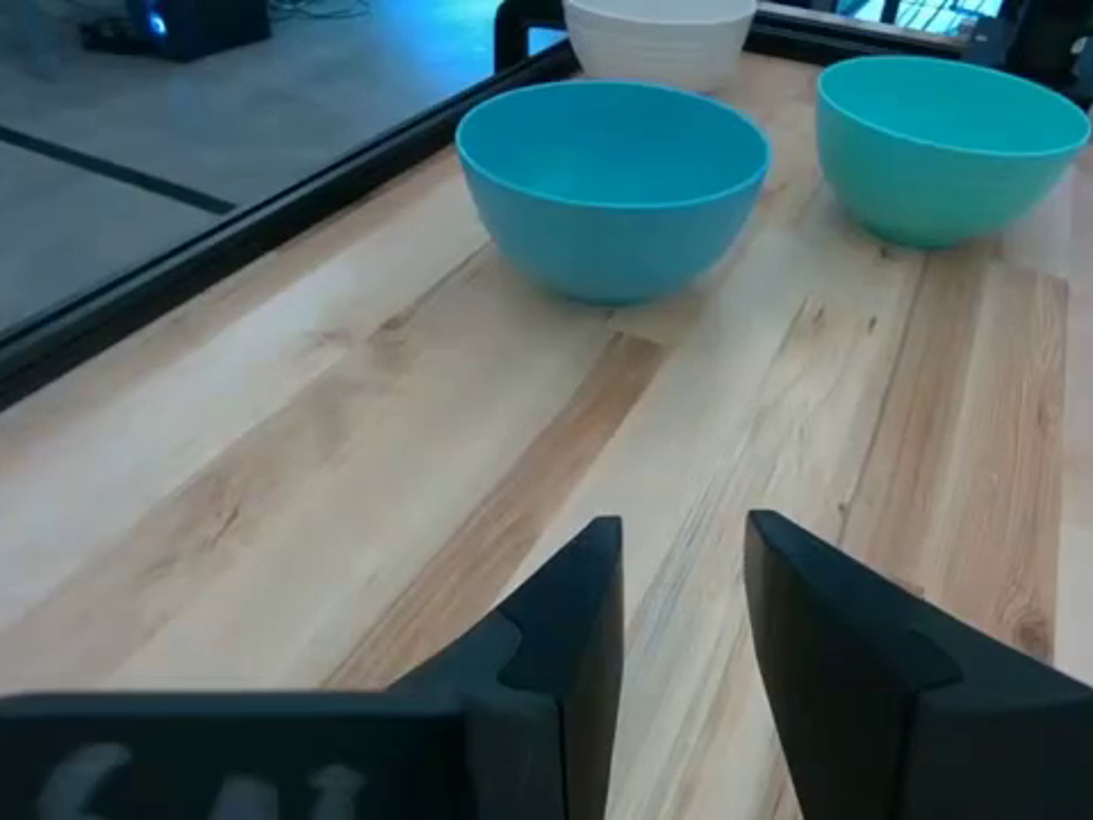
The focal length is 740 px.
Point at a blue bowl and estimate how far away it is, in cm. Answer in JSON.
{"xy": [611, 185], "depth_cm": 42.0}
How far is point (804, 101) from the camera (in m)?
0.61
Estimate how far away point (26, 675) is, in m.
0.22
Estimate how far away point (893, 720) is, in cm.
6.1
